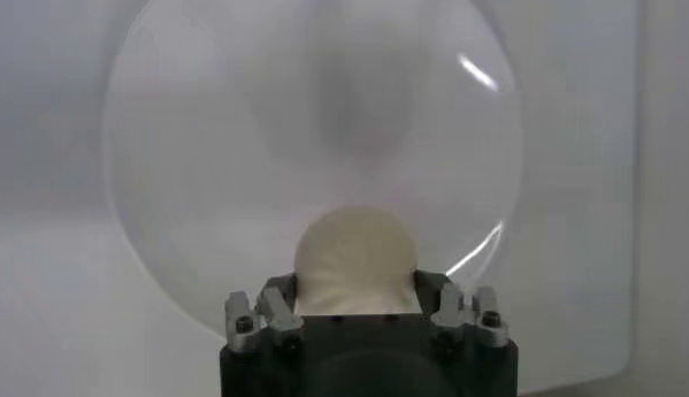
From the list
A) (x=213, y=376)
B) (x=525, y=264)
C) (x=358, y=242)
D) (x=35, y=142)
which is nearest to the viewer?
(x=358, y=242)

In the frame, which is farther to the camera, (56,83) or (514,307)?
(514,307)

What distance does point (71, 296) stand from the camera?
0.907 ft

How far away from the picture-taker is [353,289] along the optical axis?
225 millimetres

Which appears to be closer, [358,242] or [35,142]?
[358,242]

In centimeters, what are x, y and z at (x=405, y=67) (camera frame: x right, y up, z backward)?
(5.0, 10.7, -31.0)

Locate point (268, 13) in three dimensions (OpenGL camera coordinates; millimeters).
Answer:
(-56, 136, -279)

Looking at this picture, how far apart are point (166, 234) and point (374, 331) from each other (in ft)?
0.625

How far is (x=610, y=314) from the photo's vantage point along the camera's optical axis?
0.380 meters

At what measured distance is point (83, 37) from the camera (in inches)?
10.49

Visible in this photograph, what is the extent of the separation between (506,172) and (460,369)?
0.732ft

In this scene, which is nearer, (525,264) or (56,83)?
(56,83)

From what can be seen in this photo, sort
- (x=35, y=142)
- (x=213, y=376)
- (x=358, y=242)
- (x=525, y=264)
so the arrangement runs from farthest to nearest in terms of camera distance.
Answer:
(x=525, y=264) > (x=213, y=376) > (x=35, y=142) > (x=358, y=242)

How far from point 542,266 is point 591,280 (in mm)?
61

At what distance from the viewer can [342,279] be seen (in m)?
0.227

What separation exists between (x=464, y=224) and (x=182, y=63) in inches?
10.10

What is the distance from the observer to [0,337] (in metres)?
0.269

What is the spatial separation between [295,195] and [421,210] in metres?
0.109

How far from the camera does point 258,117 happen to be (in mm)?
292

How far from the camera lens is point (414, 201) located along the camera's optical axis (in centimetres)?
32.4

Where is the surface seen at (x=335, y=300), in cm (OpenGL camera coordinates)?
(-0.5, -6.0, -22.4)

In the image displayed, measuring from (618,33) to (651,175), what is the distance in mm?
141

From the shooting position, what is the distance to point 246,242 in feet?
0.976
